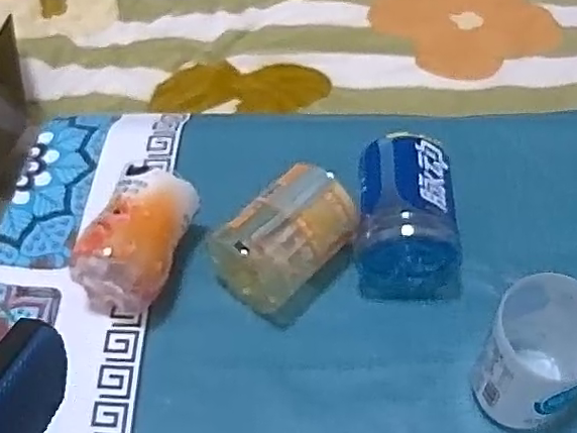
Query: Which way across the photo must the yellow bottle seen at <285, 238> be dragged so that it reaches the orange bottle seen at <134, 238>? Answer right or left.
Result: left
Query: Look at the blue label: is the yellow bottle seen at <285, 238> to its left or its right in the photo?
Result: left
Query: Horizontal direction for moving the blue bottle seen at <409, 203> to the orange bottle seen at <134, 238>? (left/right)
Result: left
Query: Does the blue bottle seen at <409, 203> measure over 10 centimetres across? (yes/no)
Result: no
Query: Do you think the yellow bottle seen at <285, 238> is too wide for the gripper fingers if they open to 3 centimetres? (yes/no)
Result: yes
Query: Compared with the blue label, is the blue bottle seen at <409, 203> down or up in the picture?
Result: up
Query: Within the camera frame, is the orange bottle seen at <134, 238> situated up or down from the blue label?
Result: up
